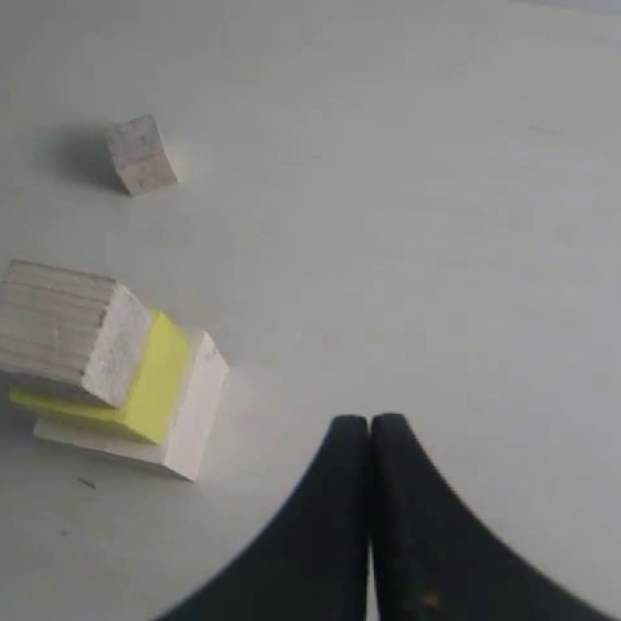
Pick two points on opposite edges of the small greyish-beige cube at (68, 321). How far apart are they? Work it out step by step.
Physical size ≈ 5.5 cm
Endpoints: (45, 390), (84, 274)
Size in pixels = sqrt((84 - 45)^2 + (390 - 274)^2) = 122 px
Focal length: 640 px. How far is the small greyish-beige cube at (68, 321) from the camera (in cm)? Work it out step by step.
Depth = focal length * physical size / size in pixels = 640 * 5.5 / 122 = 28.9 cm
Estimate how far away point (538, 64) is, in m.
0.576
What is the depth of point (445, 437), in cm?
44.4
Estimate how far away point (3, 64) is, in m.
0.565
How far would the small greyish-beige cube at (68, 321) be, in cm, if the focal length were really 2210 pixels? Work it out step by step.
Depth = focal length * physical size / size in pixels = 2210 * 5.5 / 122 = 99.6 cm
